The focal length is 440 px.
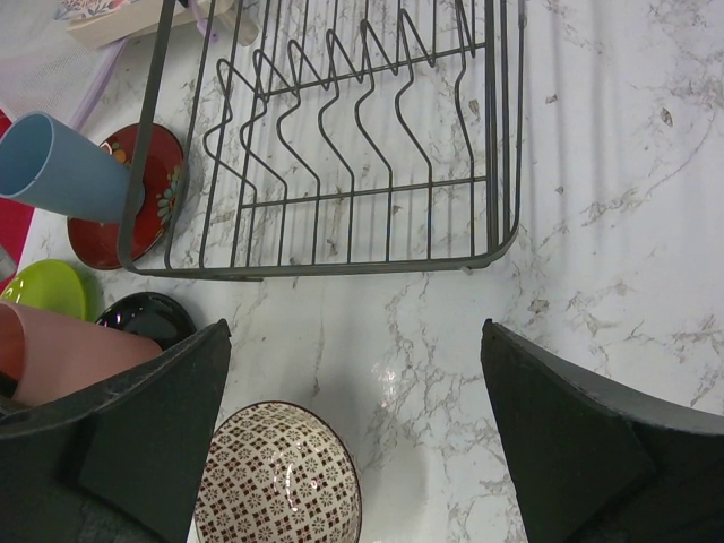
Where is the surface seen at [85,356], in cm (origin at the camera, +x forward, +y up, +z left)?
(30.8, -6.0, 19.3)

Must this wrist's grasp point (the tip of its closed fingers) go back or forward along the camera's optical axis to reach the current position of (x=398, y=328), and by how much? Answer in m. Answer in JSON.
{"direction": "forward", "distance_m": 0.175}

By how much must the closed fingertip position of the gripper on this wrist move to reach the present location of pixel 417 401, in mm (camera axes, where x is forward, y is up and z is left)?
(157, -68, -42)

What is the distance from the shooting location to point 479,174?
32.9 cm

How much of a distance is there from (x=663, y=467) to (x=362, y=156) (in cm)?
33.7

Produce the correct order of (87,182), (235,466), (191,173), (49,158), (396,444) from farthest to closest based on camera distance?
(191,173)
(87,182)
(49,158)
(396,444)
(235,466)

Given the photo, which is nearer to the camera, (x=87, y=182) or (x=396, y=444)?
(x=396, y=444)

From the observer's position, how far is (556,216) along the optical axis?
0.30m

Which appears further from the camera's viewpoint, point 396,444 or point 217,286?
point 217,286

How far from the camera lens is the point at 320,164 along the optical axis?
0.39 m

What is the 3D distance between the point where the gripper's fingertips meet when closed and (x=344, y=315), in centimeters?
19.4

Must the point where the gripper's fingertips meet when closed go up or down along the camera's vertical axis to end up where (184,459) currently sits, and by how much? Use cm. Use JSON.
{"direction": "down", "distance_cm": 2.6}

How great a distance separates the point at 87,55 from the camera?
0.46 m

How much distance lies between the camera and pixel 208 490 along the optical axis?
26.4 cm

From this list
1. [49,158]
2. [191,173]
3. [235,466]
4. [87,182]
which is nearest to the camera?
[235,466]

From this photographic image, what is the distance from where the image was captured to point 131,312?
16.02 inches

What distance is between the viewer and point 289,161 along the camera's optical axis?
39.9 centimetres

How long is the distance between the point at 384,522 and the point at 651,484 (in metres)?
0.27

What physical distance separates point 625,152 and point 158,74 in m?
0.33

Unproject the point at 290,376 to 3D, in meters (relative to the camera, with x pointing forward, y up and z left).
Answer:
(0.347, -0.081, 0.054)

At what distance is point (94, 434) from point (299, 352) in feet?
0.91

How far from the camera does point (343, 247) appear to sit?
0.36m

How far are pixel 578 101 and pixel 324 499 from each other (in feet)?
1.03

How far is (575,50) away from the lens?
12.77 inches

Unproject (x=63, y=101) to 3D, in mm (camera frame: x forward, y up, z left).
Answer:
(488, 191, 330)

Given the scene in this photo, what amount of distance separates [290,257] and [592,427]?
31.4 centimetres

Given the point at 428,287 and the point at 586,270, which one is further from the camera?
the point at 428,287
